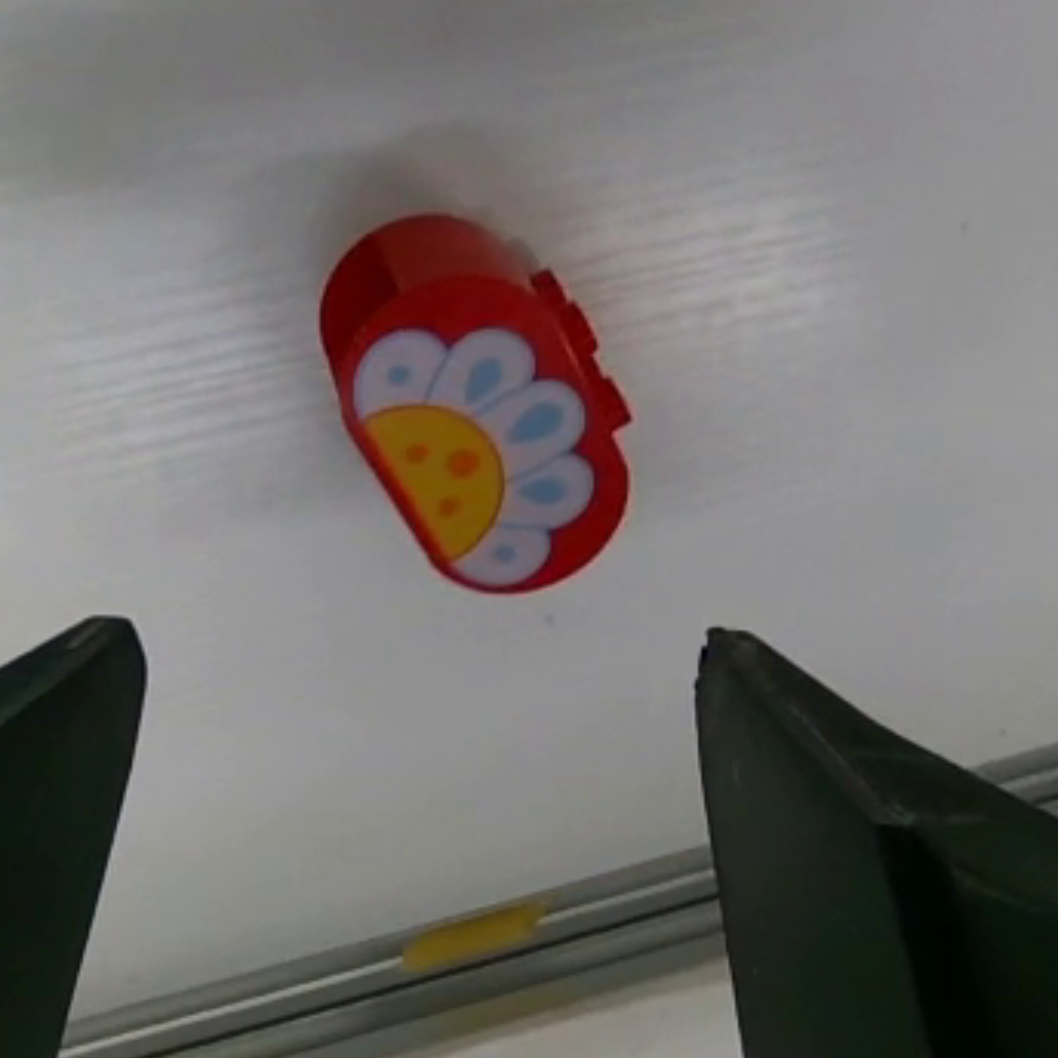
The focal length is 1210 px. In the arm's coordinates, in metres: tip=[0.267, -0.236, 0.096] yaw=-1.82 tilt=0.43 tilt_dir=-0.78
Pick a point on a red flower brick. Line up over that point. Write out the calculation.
Red flower brick: at (478, 404)
Where the gripper would land: (317, 380)
Gap right in the picture ≈ 0.023 m
Gap up in the picture ≈ 0.008 m
Picture right, in the arm's axes = (cos(yaw), sin(yaw)) = (cos(-1.82), sin(-1.82)) = (-0.247, -0.969)
Picture up, in the arm's axes = (-sin(yaw), cos(yaw)) = (0.969, -0.247)
Move = gap right · picture right + gap up · picture up = 0.023 · (-0.247, -0.969) + 0.008 · (0.969, -0.247) = (0.002, -0.024) m
Target = tip + move = (0.267, -0.236) + (0.002, -0.024) = (0.269, -0.260) m
Length of the move = √(0.002² + (-0.024)²) = 0.024 m
Lined up to begin with (within 0.02 m)? 0.024 ≥ 0.02, so no
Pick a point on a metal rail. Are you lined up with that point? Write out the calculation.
Metal rail: at (668, 918)
Where the gripper would land: (317, 380)
Gap right in the picture ≈ 0.087 m
Gap up in the picture ≈ -0.164 m
Picture right, in the arm's axes = (cos(yaw), sin(yaw)) = (cos(-1.82), sin(-1.82)) = (-0.247, -0.969)
Picture up, in the arm's axes = (-sin(yaw), cos(yaw)) = (0.969, -0.247)
Move = gap right · picture right + gap up · picture up = 0.087 · (-0.247, -0.969) + (-0.164) · (0.969, -0.247) = (-0.180, -0.044) m
Target = tip + move = (0.267, -0.236) + (-0.180, -0.044) = (0.087, -0.280) m
Length of the move = √((-0.180)² + (-0.044)²) = 0.185 m
Lined up (within 0.02 m)? 0.185 ≥ 0.02, so no
